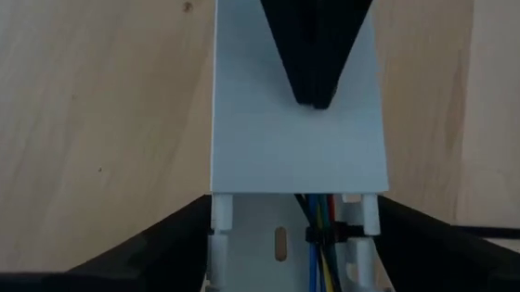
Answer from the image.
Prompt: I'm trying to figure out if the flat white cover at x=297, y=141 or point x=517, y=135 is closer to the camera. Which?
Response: flat white cover at x=297, y=141

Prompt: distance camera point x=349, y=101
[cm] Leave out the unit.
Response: 8.5

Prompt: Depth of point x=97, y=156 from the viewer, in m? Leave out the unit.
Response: 0.130

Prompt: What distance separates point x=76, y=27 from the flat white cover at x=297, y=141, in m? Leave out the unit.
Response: 0.128

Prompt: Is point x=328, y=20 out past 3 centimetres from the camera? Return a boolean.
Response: true

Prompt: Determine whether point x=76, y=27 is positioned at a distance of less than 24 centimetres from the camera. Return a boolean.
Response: true

